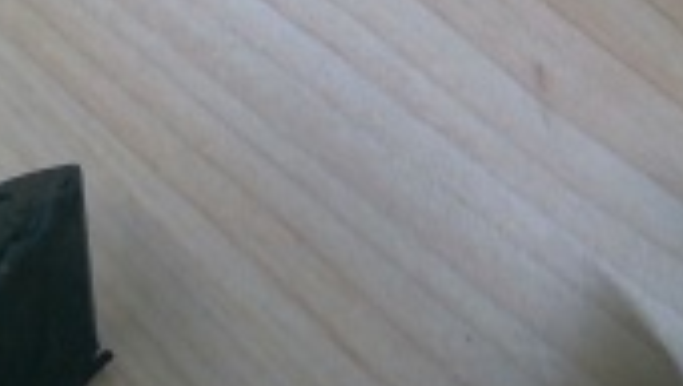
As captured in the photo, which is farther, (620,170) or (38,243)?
(620,170)

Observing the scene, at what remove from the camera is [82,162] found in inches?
4.44

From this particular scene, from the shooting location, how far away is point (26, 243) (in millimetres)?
74

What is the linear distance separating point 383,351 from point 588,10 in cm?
6.0

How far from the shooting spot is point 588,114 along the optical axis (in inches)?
4.85

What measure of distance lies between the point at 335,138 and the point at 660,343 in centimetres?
4.9

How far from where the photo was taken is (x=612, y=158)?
12.1 centimetres

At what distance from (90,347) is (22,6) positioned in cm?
4.9

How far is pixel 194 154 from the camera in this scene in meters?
0.115

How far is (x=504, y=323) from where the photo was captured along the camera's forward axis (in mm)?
111

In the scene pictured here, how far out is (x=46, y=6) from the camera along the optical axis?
120 millimetres

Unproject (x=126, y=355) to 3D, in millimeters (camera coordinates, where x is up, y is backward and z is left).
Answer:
(-19, -105, 26)

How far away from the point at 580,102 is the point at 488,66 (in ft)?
0.046

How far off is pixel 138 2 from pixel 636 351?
3.21 inches

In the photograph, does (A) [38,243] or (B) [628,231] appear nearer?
(A) [38,243]

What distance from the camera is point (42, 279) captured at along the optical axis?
7.7 cm

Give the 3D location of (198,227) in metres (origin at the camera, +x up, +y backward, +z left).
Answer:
(-0.004, -0.111, 0.018)

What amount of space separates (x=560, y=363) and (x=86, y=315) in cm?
5.8

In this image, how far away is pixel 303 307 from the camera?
10.9cm

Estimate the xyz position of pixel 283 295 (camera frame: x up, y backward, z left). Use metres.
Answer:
(-0.013, -0.109, 0.007)
